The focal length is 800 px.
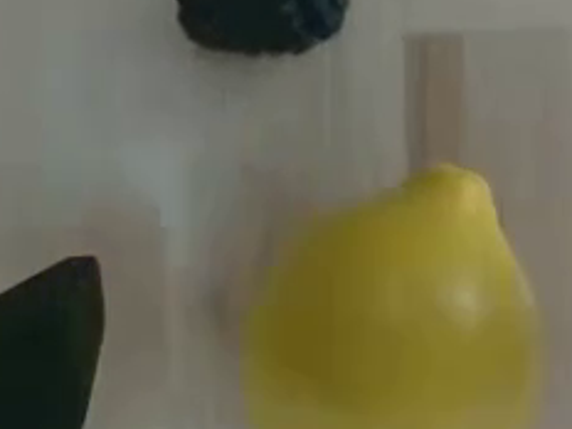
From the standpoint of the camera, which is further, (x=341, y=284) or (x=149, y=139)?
(x=149, y=139)

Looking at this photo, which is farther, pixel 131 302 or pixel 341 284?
pixel 131 302

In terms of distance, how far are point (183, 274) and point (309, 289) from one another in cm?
3.6

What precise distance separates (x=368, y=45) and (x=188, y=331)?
0.198 ft

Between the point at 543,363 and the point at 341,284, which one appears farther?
the point at 543,363

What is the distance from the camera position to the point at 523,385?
0.116m

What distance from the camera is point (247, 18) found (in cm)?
12.5

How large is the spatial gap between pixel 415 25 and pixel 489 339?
0.061 m

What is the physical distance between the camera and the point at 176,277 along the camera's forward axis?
144 mm

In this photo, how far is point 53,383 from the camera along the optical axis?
0.303 feet

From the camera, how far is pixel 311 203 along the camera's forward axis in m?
0.145

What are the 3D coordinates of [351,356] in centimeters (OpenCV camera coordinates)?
(0.9, 1.9, 11.0)

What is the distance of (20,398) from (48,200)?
63mm

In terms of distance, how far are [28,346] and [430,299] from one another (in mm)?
51

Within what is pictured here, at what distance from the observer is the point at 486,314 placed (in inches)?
4.33

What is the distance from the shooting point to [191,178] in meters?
0.143

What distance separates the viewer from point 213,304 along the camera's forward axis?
145mm

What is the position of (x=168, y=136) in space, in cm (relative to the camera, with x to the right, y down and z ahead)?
(-2.1, -1.4, 14.2)

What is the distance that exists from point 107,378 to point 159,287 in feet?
0.061

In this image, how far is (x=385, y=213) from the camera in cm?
11.5

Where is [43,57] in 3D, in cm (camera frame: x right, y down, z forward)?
(-4.2, -2.8, 14.0)
